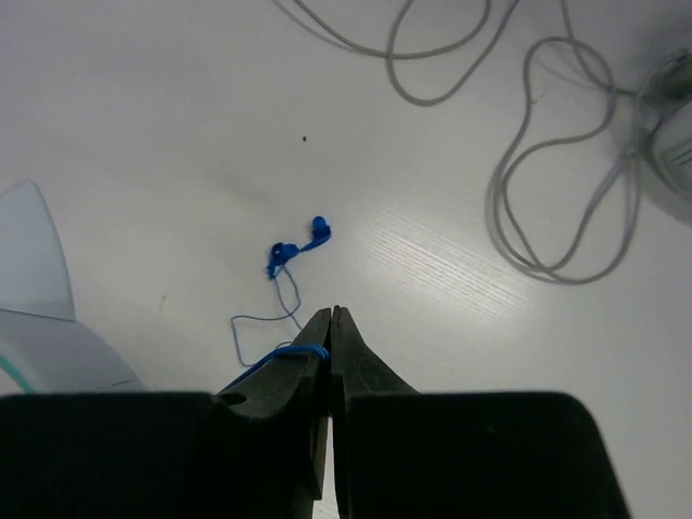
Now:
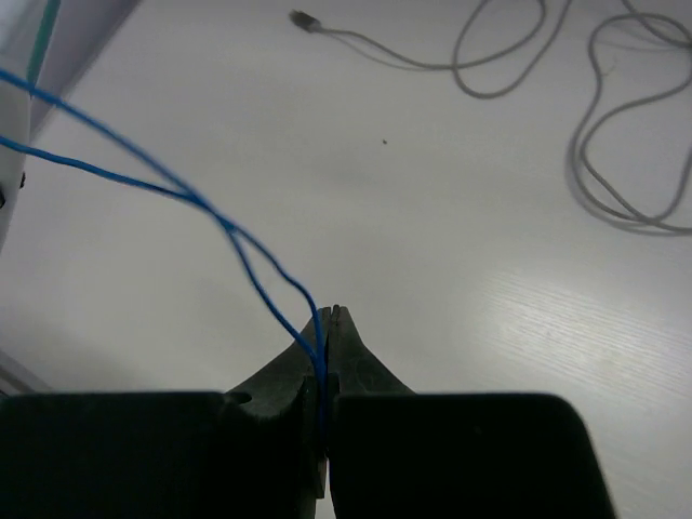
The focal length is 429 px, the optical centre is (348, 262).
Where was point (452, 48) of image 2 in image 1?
[389, 30]
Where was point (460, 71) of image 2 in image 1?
[394, 63]
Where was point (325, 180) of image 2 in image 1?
[233, 177]
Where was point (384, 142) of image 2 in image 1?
[304, 139]
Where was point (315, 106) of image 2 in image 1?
[220, 72]
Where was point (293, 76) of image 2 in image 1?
[191, 20]
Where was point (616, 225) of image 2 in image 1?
[521, 269]
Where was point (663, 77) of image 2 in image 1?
[582, 117]
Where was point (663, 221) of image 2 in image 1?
[556, 271]
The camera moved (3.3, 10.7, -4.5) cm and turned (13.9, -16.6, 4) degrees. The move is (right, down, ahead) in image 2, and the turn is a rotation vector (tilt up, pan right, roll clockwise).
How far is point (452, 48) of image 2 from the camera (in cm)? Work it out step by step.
Match in image 1: (389, 30)
Lens distortion: small
Without the rotation = (389, 30) rotated by (-13.9, 16.6, -4) degrees = (499, 135)
Shift in y = 135 - 48 = 87 px
Pixels from centre = 135 - 262 = -127 px
Depth = (focal length * move down - pixels from centre * move ahead) / shift = (429 * 10.7 - (-127) * (-4.5)) / 87 = (4590.3 - 571.5) / 87 = 4018.8 / 87 = 46.2 cm
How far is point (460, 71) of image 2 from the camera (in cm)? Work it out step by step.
Match in image 1: (394, 63)
Lens distortion: small
Without the rotation = (394, 63) rotated by (-13.9, 16.6, -4) degrees = (508, 163)
Shift in y = 163 - 71 = 92 px
Pixels from centre = 163 - 262 = -99 px
Depth = (focal length * move down - pixels from centre * move ahead) / shift = (429 * 10.7 - (-99) * (-4.5)) / 92 = (4590.3 - 445.5) / 92 = 4144.8 / 92 = 45.1 cm
